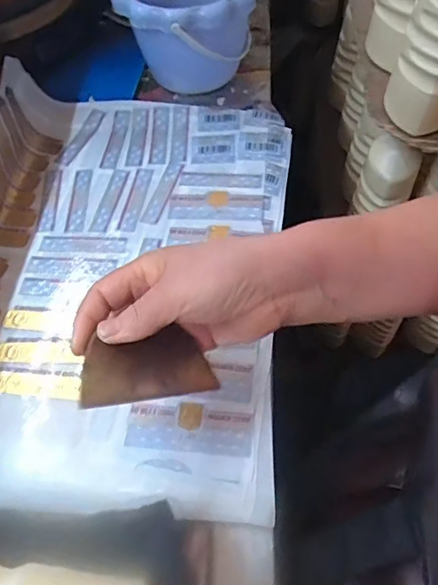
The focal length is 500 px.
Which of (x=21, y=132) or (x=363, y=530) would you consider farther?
(x=21, y=132)

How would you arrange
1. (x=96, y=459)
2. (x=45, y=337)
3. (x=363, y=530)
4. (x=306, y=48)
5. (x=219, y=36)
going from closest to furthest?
(x=363, y=530)
(x=96, y=459)
(x=45, y=337)
(x=219, y=36)
(x=306, y=48)

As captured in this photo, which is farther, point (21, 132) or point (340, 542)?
point (21, 132)

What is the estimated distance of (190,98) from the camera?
58.3 cm

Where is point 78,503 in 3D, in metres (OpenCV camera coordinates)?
(-0.100, 0.151, 0.355)

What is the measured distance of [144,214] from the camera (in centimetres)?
49.5

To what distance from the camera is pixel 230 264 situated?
11.05 inches

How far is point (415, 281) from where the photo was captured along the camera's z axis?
12.68 inches

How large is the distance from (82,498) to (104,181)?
1.025 ft

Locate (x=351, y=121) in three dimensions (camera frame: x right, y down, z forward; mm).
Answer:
(233, -300, 868)

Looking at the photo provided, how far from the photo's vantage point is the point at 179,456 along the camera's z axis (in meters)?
0.375

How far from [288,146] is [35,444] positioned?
1.266 ft

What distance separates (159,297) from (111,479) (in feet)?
0.517

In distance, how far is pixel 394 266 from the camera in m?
0.310

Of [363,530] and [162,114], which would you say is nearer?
[363,530]

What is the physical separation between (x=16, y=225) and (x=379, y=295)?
0.361 metres

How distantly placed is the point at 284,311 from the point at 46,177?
0.346 meters

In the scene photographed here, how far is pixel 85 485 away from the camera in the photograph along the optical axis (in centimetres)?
36.4

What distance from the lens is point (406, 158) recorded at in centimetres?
61.3

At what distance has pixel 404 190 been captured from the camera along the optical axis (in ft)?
2.098

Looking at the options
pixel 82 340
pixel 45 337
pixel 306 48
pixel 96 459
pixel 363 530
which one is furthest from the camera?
pixel 306 48

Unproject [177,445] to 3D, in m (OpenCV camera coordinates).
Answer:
(-0.032, 0.116, 0.379)

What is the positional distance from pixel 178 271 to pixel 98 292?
0.057m
